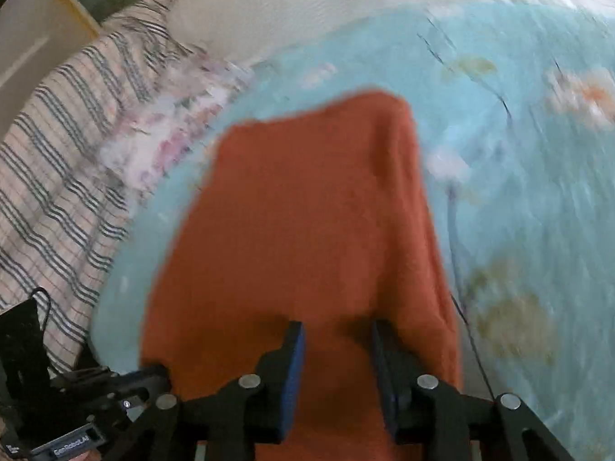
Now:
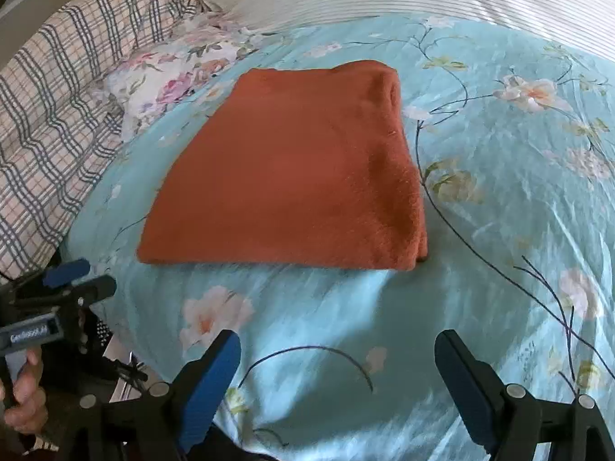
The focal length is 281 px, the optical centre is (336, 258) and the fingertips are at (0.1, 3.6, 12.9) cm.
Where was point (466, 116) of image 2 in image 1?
[517, 157]
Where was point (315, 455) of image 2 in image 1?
out of view
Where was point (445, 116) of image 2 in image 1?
[486, 161]
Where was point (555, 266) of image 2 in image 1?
out of view
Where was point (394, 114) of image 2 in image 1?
[409, 182]
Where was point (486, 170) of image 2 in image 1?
[562, 284]
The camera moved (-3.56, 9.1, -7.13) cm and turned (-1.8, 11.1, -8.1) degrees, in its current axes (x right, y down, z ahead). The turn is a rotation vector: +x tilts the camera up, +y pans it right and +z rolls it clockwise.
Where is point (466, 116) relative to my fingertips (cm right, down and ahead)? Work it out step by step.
Same point in image 1: (517, 157)
Lens distortion: too large to triangulate
Estimated depth ≈ 24.5 cm
Right of the camera ≈ 13.7 cm
Down from the camera ≈ -15.0 cm
Offset = (right, down, depth) - fingertips = (13.7, -15.0, 24.5) - (0.1, 3.6, 12.9) = (13.6, -18.6, 11.6) cm
Between the fingers? no
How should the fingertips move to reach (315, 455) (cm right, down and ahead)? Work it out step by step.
Same point in image 1: out of view, so can't triangulate
Estimated depth ≈ 12.6 cm
Right of the camera ≈ -1.1 cm
Down from the camera ≈ 10.8 cm
Offset = (right, down, depth) - fingertips = (-1.1, 10.8, 12.6) - (0.1, 3.6, 12.9) = (-1.2, 7.2, -0.3) cm
Between the fingers? no
